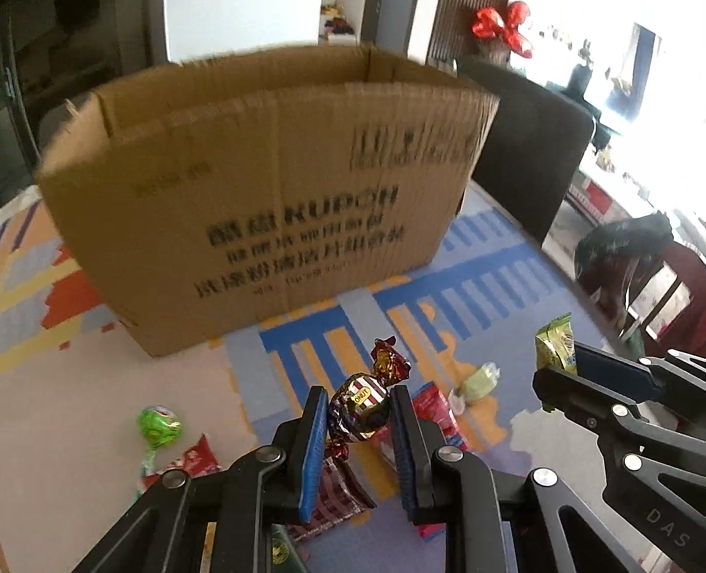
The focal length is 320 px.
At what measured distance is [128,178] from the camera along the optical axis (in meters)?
0.091

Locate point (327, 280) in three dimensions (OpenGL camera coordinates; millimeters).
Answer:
(-17, 4, -207)

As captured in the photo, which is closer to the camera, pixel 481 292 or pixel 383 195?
pixel 383 195

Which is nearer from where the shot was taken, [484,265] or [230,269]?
[230,269]

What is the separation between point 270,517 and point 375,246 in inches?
6.58

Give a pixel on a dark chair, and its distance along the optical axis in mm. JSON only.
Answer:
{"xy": [526, 142], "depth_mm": 547}

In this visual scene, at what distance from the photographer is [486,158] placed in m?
0.628

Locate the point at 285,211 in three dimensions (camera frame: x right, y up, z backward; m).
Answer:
(-0.032, 0.036, -0.145)

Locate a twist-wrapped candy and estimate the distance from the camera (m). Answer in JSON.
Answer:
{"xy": [360, 411], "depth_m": 0.112}

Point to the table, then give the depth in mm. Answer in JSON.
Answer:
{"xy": [105, 388], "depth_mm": 163}

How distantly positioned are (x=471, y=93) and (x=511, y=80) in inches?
24.52

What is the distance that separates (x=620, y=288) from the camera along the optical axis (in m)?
0.348

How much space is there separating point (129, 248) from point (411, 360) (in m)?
0.179

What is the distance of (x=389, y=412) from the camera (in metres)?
0.115

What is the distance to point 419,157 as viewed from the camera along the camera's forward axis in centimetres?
15.4

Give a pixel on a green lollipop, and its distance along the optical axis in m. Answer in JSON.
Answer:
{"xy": [158, 426], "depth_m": 0.137}

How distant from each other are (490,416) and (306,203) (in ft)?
0.567

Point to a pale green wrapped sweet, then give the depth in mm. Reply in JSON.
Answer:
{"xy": [477, 385], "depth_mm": 184}

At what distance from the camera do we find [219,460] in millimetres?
150

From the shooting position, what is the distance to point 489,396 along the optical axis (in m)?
0.192

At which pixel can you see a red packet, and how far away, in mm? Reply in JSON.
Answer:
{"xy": [433, 410], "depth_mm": 168}

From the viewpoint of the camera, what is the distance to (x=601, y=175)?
4.779 feet

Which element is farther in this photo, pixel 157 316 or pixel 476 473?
pixel 157 316
